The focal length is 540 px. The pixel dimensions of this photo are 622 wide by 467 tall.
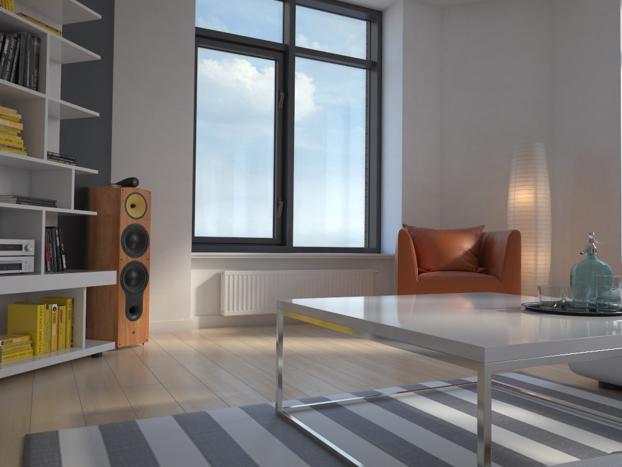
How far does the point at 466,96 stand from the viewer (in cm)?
514

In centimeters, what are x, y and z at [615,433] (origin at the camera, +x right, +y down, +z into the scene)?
(105, 69, 186)

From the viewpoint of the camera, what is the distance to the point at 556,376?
276 centimetres

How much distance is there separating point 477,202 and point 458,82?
1.17 m

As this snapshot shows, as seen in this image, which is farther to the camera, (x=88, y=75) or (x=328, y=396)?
(x=88, y=75)

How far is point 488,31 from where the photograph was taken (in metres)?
5.09

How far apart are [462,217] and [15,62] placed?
3848mm

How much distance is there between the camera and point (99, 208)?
134 inches

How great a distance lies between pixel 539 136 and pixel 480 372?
4.35 m

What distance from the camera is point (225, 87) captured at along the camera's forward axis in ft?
15.5

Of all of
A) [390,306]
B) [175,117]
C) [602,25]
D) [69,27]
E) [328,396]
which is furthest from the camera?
[602,25]

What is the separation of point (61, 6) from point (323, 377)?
2572mm

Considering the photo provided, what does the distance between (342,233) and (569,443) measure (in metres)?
3.58

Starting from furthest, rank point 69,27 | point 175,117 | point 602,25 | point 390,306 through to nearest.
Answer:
point 602,25, point 175,117, point 69,27, point 390,306

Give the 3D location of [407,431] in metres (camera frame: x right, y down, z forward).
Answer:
(0.33, 0.69, 1.87)

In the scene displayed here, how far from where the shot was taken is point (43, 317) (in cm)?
281

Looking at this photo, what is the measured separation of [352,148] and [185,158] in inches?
72.4

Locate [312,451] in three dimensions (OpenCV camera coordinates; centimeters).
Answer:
(0, 68, 168)

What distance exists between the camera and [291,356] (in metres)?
3.20

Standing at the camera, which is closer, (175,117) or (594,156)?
(175,117)

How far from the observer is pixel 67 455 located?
63.9 inches

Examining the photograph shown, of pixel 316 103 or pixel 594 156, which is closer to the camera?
pixel 594 156

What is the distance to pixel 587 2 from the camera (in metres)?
4.60
